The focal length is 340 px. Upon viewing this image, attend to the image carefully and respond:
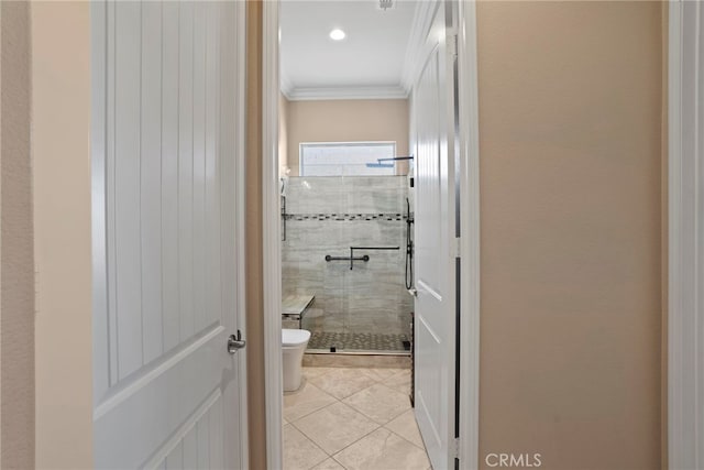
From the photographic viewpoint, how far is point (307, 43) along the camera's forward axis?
2.81 meters

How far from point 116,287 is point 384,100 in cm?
372

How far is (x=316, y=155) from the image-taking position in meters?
4.03

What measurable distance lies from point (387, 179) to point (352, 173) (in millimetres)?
448

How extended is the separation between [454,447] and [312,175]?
316 cm

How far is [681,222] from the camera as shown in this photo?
1.20m

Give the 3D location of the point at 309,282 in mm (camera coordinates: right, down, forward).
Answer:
(-481, 537, 3830)

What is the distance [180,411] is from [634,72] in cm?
188

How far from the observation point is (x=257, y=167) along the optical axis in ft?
4.36

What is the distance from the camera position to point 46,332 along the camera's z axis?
408mm

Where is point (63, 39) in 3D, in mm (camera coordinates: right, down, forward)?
(-358, -243, 418)

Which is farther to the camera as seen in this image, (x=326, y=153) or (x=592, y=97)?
(x=326, y=153)

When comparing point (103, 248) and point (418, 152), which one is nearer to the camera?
point (103, 248)

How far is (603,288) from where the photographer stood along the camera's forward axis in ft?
4.24

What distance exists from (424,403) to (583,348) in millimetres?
965

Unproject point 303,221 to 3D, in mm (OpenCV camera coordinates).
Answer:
(-559, -151, 3850)

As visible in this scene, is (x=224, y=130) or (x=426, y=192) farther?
(x=426, y=192)

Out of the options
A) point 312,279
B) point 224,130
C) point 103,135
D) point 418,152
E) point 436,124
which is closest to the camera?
point 103,135

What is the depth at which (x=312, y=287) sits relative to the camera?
3828 millimetres

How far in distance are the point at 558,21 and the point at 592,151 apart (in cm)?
51

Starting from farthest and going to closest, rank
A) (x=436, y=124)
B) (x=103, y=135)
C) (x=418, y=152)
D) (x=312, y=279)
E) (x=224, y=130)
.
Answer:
(x=312, y=279) > (x=418, y=152) > (x=436, y=124) > (x=224, y=130) > (x=103, y=135)

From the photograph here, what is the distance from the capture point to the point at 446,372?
1.43 metres

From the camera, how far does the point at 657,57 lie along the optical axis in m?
1.28
